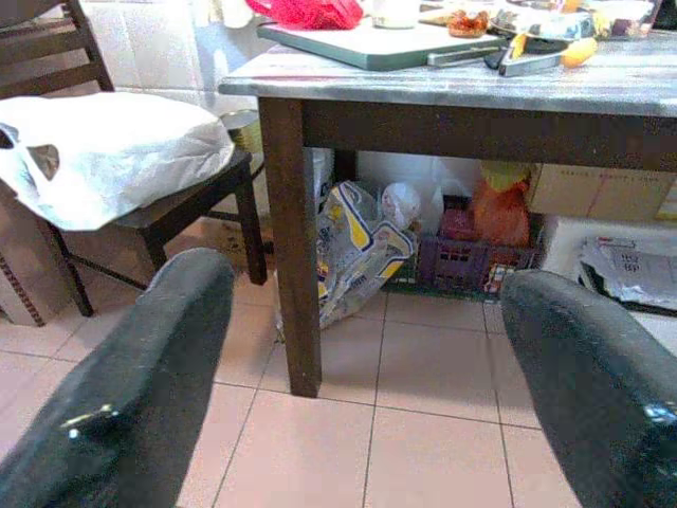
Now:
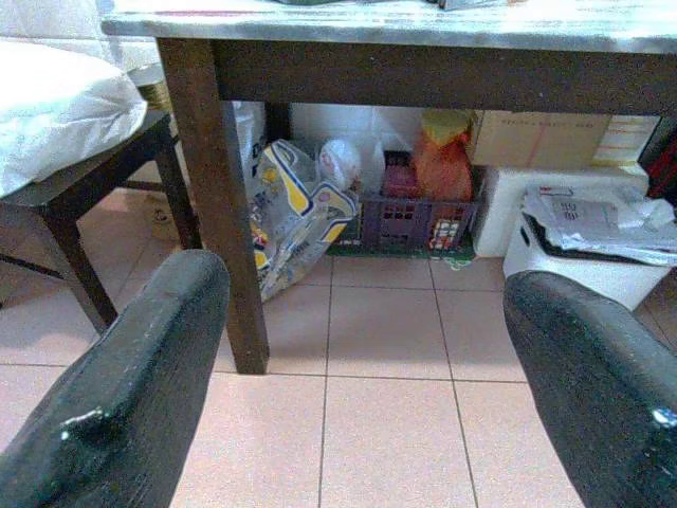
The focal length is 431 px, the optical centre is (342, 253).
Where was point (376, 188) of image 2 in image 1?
[433, 230]
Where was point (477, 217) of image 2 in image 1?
[534, 264]
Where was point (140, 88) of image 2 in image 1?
[229, 131]
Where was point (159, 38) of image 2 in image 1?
[260, 97]
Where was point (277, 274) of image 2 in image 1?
[335, 305]
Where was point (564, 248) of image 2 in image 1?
[623, 299]
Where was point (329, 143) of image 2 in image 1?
[391, 186]
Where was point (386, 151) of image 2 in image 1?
[445, 196]
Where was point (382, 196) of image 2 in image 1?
[439, 237]
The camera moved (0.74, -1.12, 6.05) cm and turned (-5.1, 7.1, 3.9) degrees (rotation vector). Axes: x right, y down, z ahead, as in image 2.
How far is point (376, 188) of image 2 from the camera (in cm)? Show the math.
In image 1: (433, 230)
Lens distortion: small
Corrected for the turn = (433, 230) rotated by (5.1, -7.1, -3.9) degrees = (376, 188)
Shift in x = 376 - 376 = 0 px, too small to triangulate
Depth ≈ 113.5 cm
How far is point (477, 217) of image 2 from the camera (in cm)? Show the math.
In image 1: (534, 264)
Lens distortion: small
Corrected for the turn = (534, 264) rotated by (5.1, -7.1, -3.9) degrees = (473, 215)
Shift in x = 473 - 477 = -4 px, too small to triangulate
Depth ≈ 114.1 cm
